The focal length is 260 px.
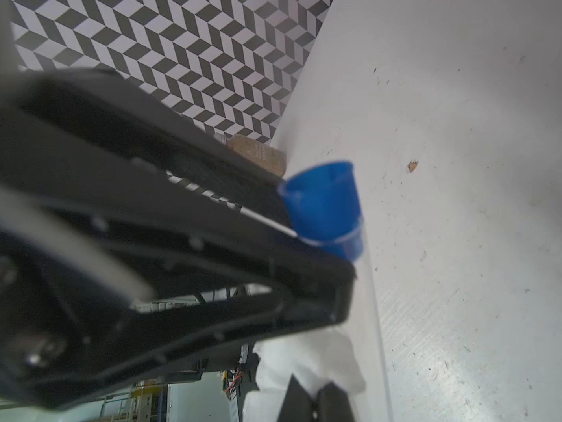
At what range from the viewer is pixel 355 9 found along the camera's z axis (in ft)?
1.199

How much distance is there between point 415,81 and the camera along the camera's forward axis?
0.245 m

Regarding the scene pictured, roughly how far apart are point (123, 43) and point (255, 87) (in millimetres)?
218

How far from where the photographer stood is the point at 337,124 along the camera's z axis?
339 millimetres

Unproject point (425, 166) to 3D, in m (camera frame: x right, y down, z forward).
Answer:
(0.122, -0.035, 0.215)

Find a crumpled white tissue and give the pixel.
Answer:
(311, 356)

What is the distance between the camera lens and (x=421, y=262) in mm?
199

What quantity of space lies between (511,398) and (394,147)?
19.2cm

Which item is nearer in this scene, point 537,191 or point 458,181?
point 537,191

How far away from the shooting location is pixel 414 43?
10.17 inches

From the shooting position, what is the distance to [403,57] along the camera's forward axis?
0.266 metres

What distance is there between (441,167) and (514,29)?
10.1cm

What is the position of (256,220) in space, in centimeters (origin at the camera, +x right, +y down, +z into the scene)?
(-0.5, 0.2, 6.3)

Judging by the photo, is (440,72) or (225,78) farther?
(225,78)

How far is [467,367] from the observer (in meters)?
0.157

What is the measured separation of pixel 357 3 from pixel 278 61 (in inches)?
6.92

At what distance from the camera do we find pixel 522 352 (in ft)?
0.446

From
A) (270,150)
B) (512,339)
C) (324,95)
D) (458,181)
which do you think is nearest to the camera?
(512,339)
